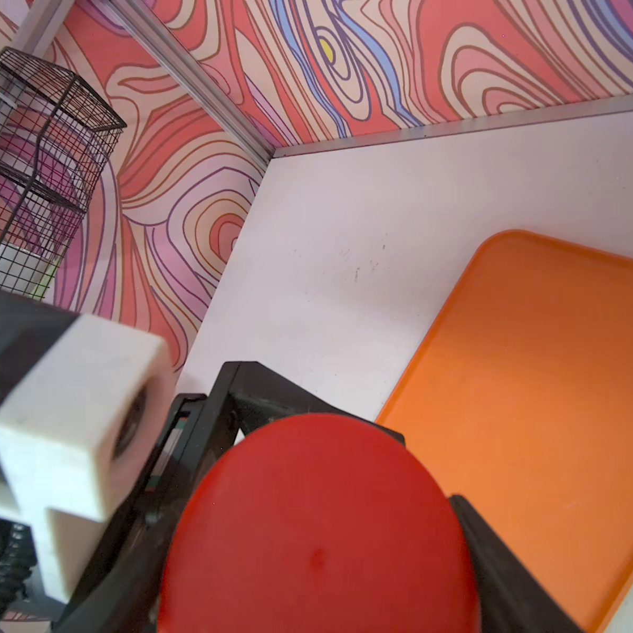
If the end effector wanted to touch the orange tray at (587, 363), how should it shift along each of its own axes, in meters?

0.233 to the right; 0.088 down; 0.203 forward

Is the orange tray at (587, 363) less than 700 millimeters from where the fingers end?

Yes

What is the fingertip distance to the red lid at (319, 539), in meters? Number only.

0.031

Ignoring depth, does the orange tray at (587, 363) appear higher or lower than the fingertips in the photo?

Higher

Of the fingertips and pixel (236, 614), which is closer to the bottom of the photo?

Pixel (236, 614)

